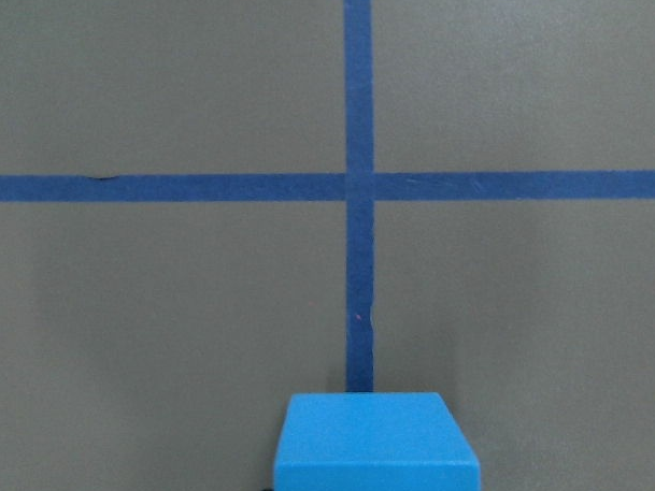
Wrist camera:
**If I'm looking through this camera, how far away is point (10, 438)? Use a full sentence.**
The distance from the camera to point (10, 438) is 7.4 in.

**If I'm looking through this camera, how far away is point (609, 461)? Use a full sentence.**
The distance from the camera to point (609, 461) is 6.8 in.

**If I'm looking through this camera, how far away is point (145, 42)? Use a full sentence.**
The distance from the camera to point (145, 42) is 7.2 in.

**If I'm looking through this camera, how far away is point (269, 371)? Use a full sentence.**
The distance from the camera to point (269, 371) is 7.1 in.

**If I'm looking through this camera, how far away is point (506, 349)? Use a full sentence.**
The distance from the camera to point (506, 349) is 6.9 in.

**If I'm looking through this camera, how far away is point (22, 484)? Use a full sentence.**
The distance from the camera to point (22, 484) is 7.4 in.

